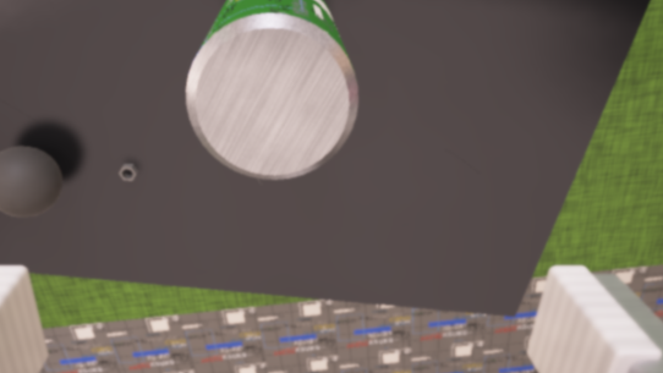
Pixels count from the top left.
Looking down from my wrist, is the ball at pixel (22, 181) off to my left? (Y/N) Y
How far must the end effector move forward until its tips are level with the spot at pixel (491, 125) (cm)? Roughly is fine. 24 cm
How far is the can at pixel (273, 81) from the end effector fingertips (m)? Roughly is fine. 0.12 m
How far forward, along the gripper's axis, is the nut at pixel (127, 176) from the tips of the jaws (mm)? 243 mm
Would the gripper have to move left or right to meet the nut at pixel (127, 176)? left
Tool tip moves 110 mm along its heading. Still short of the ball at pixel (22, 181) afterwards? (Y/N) Y
